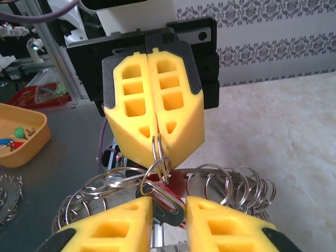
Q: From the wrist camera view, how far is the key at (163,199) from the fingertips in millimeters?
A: 5
